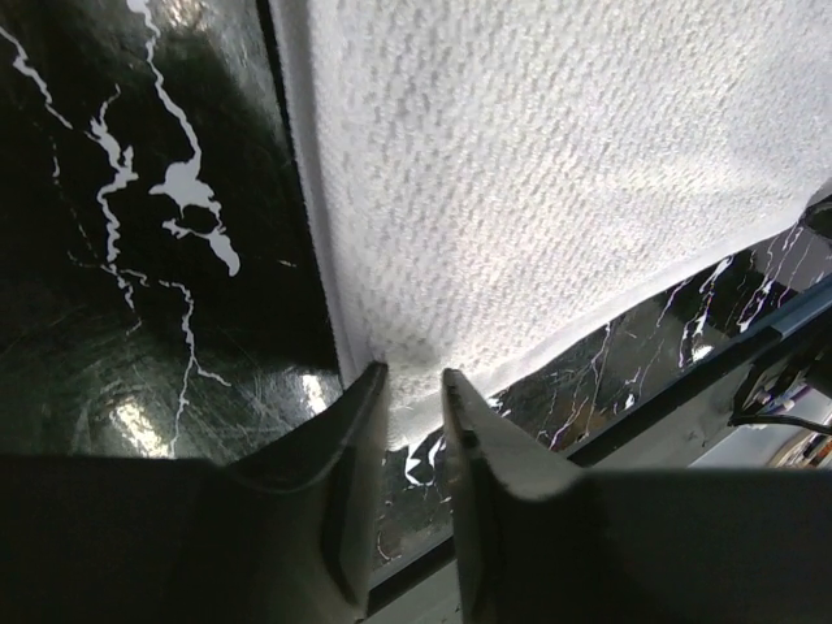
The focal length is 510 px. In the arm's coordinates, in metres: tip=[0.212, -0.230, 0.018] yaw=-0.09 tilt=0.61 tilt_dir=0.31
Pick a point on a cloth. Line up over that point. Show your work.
Cloth: pixel (524, 165)
Spot straight below the gripper: (410, 381)
Offset right in the picture ≈ 0.032 m
Offset up in the picture ≈ 0.059 m
Picture right, in the arm's axes = (cos(yaw), sin(yaw)) = (cos(-0.09), sin(-0.09)) = (0.996, -0.090)
Picture up, in the arm's axes = (-sin(yaw), cos(yaw)) = (0.090, 0.996)
Move = offset right × picture right + offset up × picture up = 0.032 × (0.996, -0.090) + 0.059 × (0.090, 0.996) = (0.037, 0.056) m
New position = tip + move = (0.212, -0.230) + (0.037, 0.056) = (0.249, -0.174) m
Length of the move = √(0.037² + 0.056²) = 0.067 m
Already lined up (within 0.02 m)? 0.067 ≥ 0.02, so no
